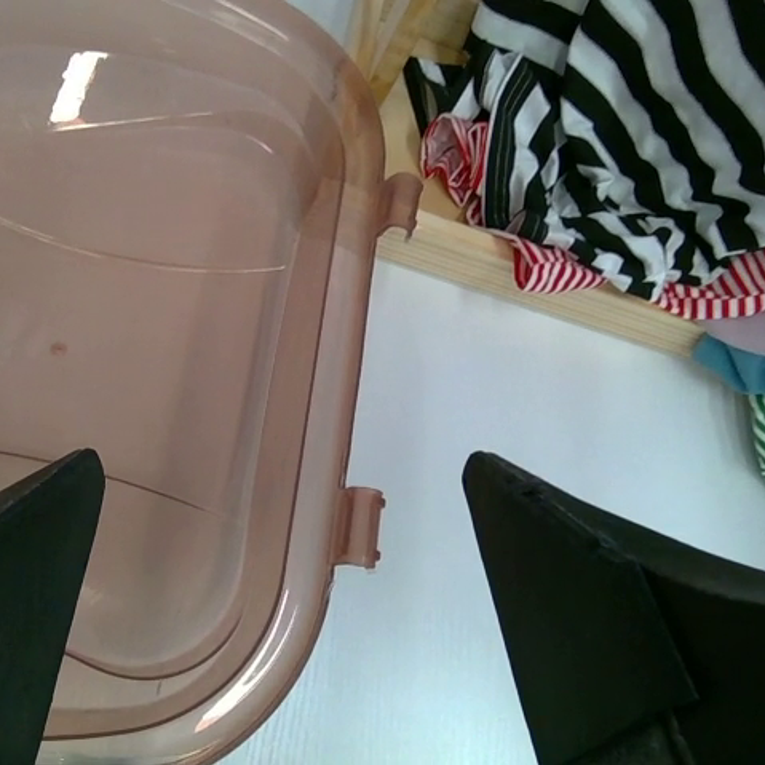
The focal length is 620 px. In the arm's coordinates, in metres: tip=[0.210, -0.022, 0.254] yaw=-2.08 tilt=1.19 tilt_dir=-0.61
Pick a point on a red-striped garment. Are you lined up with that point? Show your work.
Red-striped garment: at (764, 280)
Where the gripper would land if it went straight down: (189, 538)
Error right in the picture ≈ 0.373 m
Error up in the picture ≈ 0.177 m
Picture right, in the arm's axes = (cos(yaw), sin(yaw)) = (cos(-2.08), sin(-2.08)) = (-0.487, -0.873)
Picture up, in the arm's axes = (-sin(yaw), cos(yaw)) = (0.873, -0.487)
Move = error right * picture right + error up * picture up = 0.373 * (-0.487, -0.873) + 0.177 * (0.873, -0.487) = (-0.027, -0.412) m
New position = tip + move = (0.210, -0.022) + (-0.027, -0.412) = (0.183, -0.434) m
Length of the move = sqrt((-0.027)^2 + (-0.412)^2) = 0.413 m
Lined up (within 0.02 m)? 0.413 >= 0.02, so no
